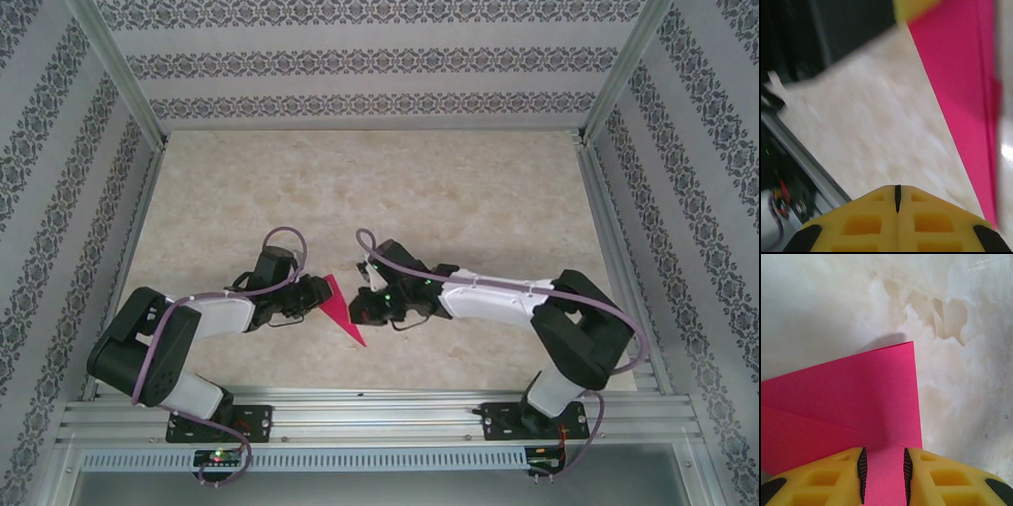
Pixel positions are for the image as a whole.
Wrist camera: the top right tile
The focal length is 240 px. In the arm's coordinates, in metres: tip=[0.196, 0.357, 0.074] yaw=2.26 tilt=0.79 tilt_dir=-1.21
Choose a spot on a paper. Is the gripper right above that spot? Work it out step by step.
Paper: at (968, 80)
Going straight down, the gripper lands at: (975, 150)
Offset right in the image ≈ -0.007 m
Offset up in the image ≈ 0.041 m
Image right, in the arm's axes = (cos(yaw), sin(yaw)) = (cos(2.26), sin(2.26)) = (-0.636, 0.772)
Image up, in the arm's axes = (-sin(yaw), cos(yaw)) = (-0.772, -0.636)
Move = offset right * image right + offset up * image up = -0.007 * (-0.636, 0.772) + 0.041 * (-0.772, -0.636) = (-0.027, -0.031) m
Goal = tip + move = (0.196, 0.357) + (-0.027, -0.031) = (0.169, 0.326) m
Distance to move = sqrt((-0.027)^2 + (-0.031)^2) = 0.041 m
Lined up (within 0.02 m)? 0.041 >= 0.02, so no
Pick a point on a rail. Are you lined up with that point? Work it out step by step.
Rail: at (793, 147)
Going straight down, the gripper lands at: (975, 150)
Offset right in the image ≈ -0.247 m
Offset up in the image ≈ -0.065 m
Image right, in the arm's axes = (cos(yaw), sin(yaw)) = (cos(2.26), sin(2.26)) = (-0.636, 0.772)
Image up, in the arm's axes = (-sin(yaw), cos(yaw)) = (-0.772, -0.636)
Move = offset right * image right + offset up * image up = -0.247 * (-0.636, 0.772) + (-0.065) * (-0.772, -0.636) = (0.207, -0.149) m
Goal = tip + move = (0.196, 0.357) + (0.207, -0.149) = (0.403, 0.208) m
Distance to move = sqrt(0.207^2 + (-0.149)^2) = 0.255 m
Lined up (within 0.02 m)? 0.255 >= 0.02, so no
